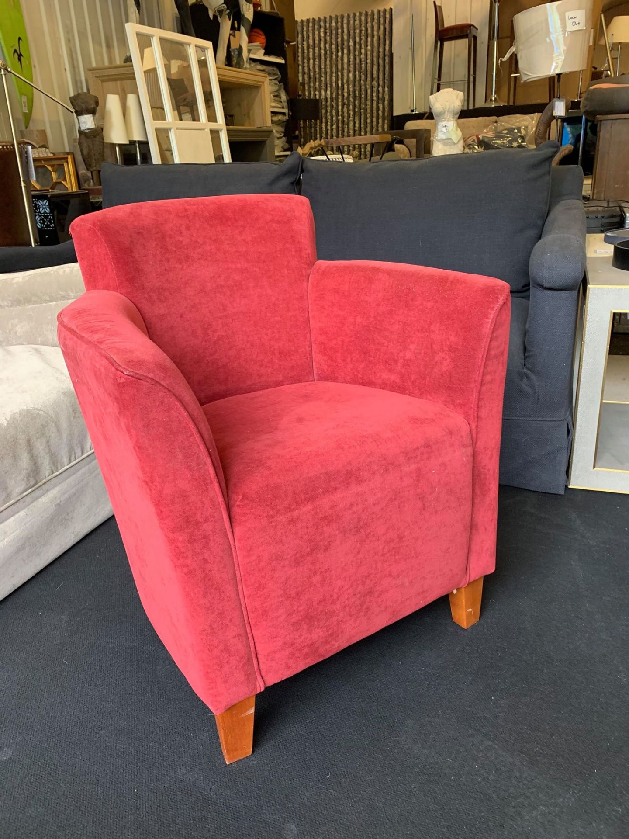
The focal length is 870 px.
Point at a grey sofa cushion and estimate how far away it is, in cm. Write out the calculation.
Position in the image: (434, 210)
Opposite edges: (314, 210), (547, 208)
Size in pixels = √((547 - 314)² + (210 - 208)²) = 233 px
True size ≈ 63.2 cm
Depth = focal length · true size / size in pixels = 870 · 63.2 / 233 = 236.0 cm
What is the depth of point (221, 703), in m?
1.469
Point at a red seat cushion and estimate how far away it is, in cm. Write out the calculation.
Position in the image: (341, 513)
Opposite edges: (306, 666), (367, 389)
Size in pixels = √((367 - 306)² + (666 - 389)²) = 284 px
True size ≈ 50.2 cm
Depth = focal length · true size / size in pixels = 870 · 50.2 / 284 = 153.8 cm
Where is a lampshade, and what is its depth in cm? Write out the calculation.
Position in the image: (114, 121)
Opposite edges: (112, 93), (116, 143)
Size in pixels = √((116 - 112)² + (143 - 93)²) = 50 px
True size ≈ 21.2 cm
Depth = focal length · true size / size in pixels = 870 · 21.2 / 50 = 368.9 cm
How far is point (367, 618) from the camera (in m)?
1.583
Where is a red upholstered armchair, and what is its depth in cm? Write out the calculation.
Position in the image: (285, 435)
Opposite edges: (193, 199), (361, 636)
Size in pixels = √((361 - 193)² + (636 - 199)²) = 468 px
True size ≈ 85.1 cm
Depth = focal length · true size / size in pixels = 870 · 85.1 / 468 = 158.2 cm
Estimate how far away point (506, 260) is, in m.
2.310
